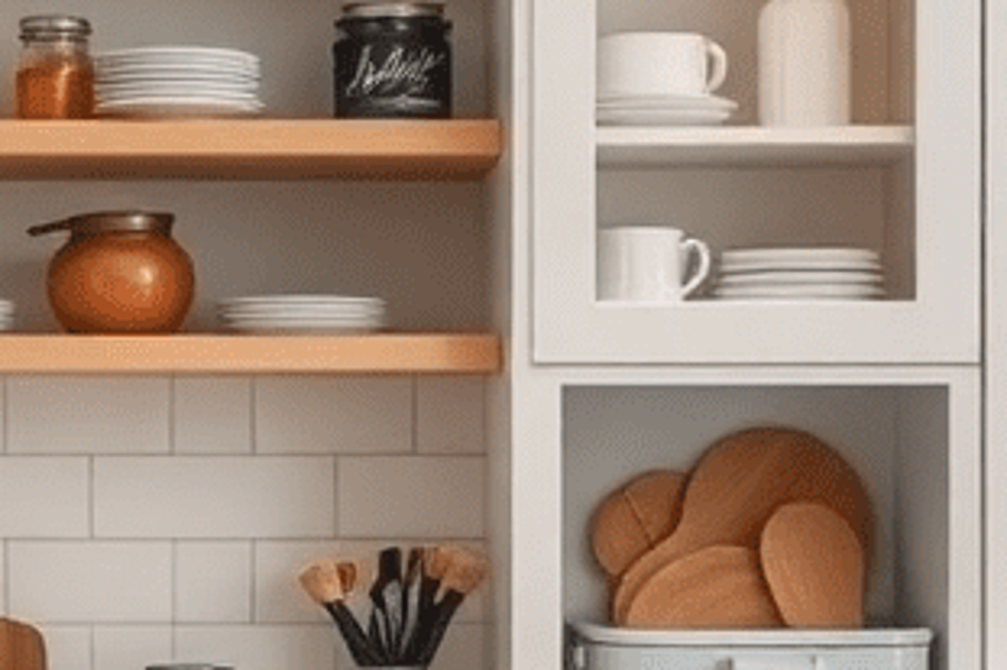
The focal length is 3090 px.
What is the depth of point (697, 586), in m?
3.750
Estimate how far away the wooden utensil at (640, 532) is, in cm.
383.6
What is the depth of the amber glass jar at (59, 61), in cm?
369.7
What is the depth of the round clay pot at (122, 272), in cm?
369.1
